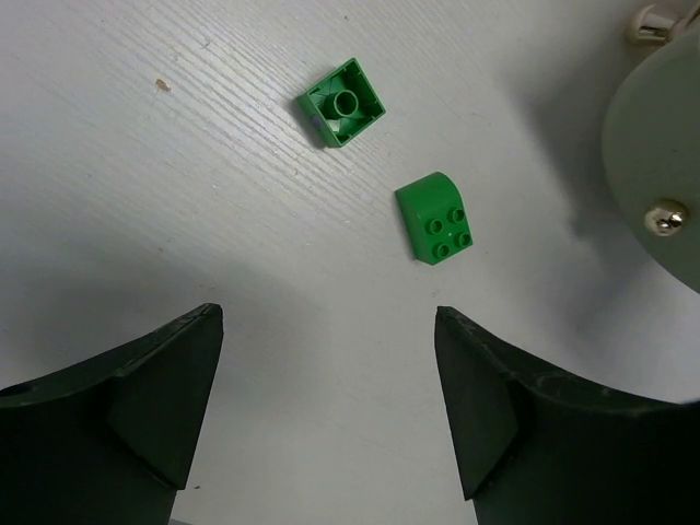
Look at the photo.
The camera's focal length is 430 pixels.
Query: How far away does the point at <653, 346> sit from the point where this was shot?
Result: Approx. 39.2 cm.
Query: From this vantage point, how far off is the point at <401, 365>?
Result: Approx. 29.1 cm.
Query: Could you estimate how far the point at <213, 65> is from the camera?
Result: Approx. 20.8 cm.
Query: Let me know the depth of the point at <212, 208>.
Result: Approx. 22.3 cm.
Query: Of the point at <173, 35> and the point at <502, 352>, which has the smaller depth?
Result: The point at <502, 352>.
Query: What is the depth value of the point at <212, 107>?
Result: Approx. 21.2 cm.
